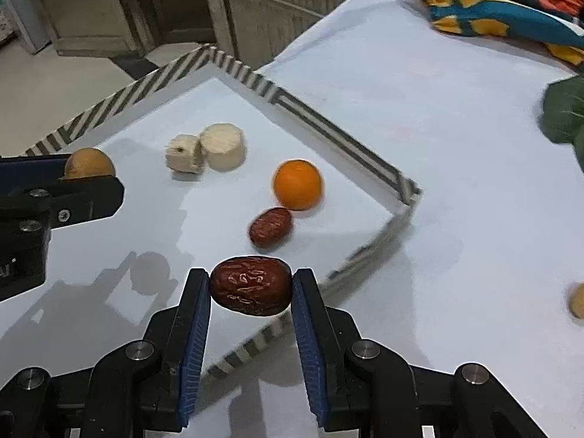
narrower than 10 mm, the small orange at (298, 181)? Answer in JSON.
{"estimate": false}
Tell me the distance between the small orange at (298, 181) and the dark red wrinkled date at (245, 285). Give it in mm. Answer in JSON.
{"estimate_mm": 115}
